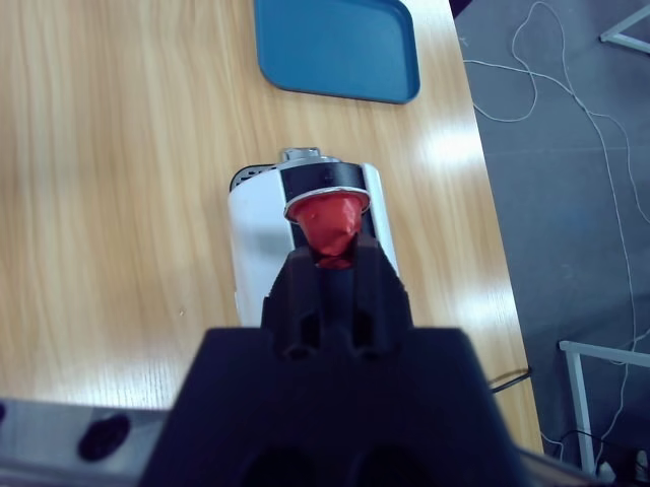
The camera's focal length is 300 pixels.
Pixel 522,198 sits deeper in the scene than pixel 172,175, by 4.0 feet.
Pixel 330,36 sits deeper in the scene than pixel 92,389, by 0.4 feet.
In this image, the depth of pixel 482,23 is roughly 5.2 feet.
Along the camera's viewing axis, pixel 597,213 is 5.7 feet out.
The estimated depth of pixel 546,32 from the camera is 5.8 feet.
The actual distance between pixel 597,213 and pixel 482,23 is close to 4.1 feet.
